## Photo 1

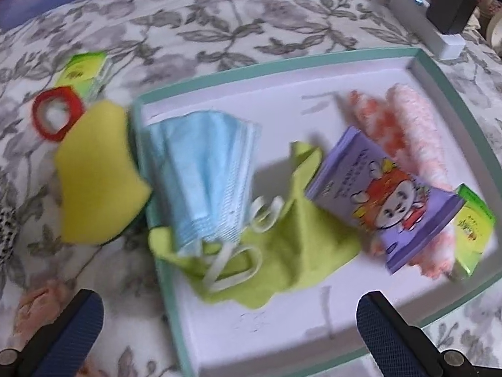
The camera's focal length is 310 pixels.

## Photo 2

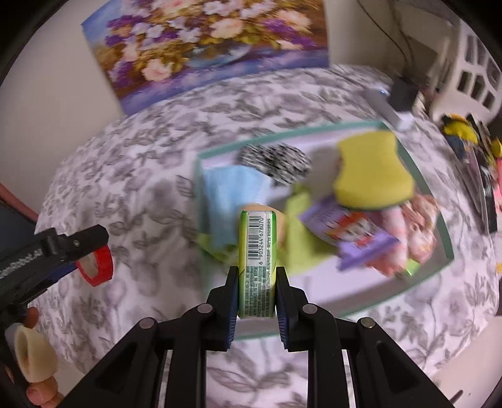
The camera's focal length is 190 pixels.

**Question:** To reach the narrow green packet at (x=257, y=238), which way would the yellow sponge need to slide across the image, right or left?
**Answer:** left

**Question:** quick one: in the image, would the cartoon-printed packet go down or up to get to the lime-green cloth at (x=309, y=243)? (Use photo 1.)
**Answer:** down

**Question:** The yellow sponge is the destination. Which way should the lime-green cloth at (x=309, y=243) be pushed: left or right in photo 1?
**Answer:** left

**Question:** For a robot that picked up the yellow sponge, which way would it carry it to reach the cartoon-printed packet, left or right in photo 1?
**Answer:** right

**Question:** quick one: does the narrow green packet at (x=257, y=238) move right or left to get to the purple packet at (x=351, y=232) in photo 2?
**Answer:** right

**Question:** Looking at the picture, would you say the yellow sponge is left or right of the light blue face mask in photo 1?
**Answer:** left

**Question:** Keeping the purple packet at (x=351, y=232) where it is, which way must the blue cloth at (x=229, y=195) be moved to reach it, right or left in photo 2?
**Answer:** right

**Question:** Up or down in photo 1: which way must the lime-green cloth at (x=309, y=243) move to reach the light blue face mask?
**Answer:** up

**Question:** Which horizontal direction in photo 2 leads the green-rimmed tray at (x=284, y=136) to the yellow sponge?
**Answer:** right

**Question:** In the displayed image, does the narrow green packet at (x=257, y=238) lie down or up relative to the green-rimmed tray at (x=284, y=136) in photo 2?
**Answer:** down

